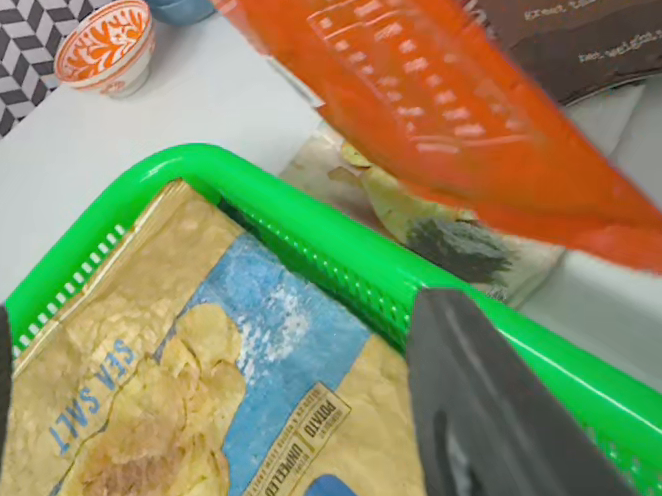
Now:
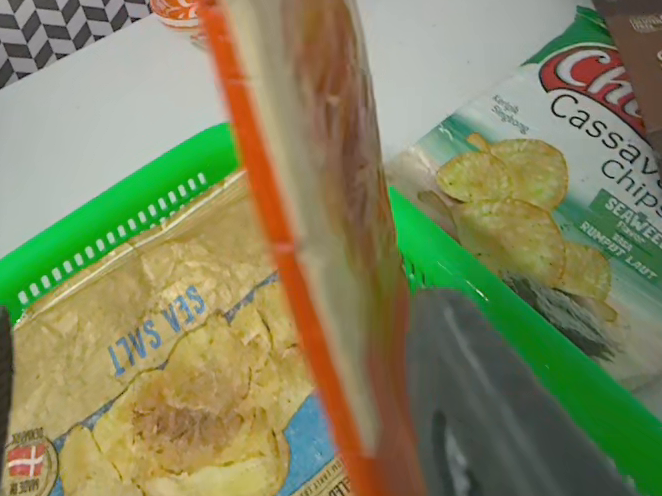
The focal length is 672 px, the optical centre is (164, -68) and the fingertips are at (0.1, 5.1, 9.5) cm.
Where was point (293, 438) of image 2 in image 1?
[230, 451]
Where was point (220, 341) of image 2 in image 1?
[153, 383]
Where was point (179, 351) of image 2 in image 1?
[117, 407]
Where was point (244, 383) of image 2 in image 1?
[181, 415]
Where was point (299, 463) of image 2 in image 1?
[238, 473]
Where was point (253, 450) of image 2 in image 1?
[196, 477]
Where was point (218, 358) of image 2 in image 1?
[154, 400]
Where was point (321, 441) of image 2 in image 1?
[254, 443]
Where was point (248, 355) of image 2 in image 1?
[180, 387]
